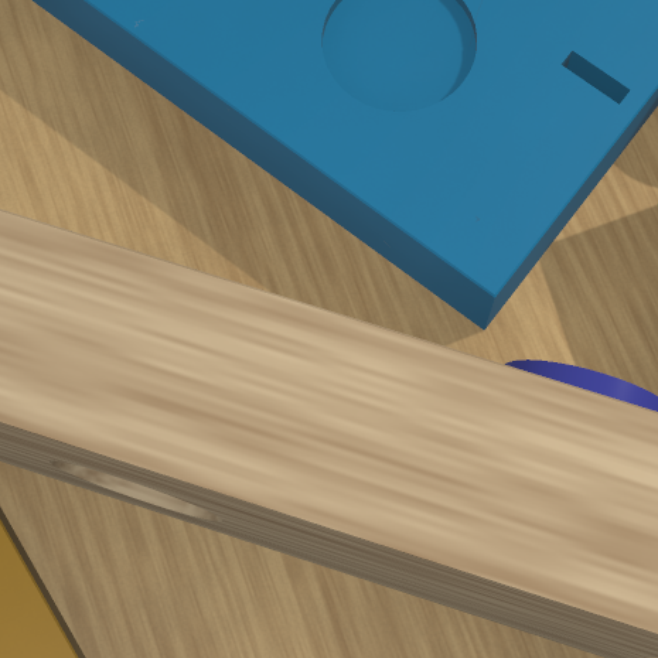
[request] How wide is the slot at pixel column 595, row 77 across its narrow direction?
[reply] 0.005 metres
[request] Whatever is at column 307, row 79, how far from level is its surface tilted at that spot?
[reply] 0°
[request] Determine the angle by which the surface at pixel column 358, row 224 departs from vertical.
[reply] 0°
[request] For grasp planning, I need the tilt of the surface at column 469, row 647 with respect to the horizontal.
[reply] 0°
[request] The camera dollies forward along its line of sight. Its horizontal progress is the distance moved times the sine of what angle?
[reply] 15°
